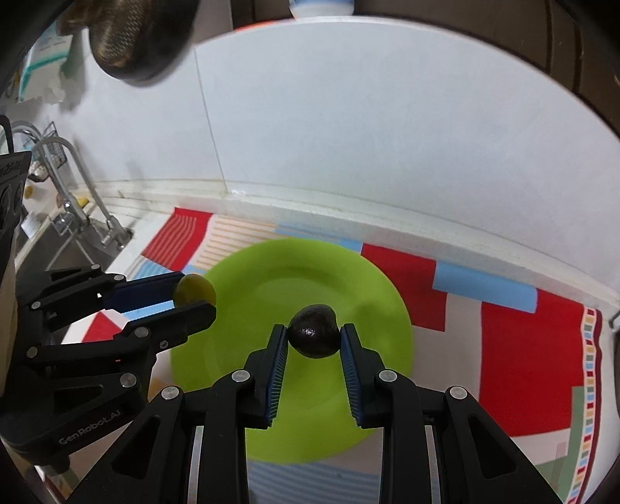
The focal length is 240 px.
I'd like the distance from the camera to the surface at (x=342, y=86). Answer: 0.157 m.
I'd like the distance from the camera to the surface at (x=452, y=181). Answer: 0.187 m.
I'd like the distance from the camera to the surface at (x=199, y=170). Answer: 0.281 m.
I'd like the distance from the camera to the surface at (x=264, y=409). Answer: 0.063 m.
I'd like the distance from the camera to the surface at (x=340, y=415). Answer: 0.156 m.
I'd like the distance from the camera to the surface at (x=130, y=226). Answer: 0.345 m.
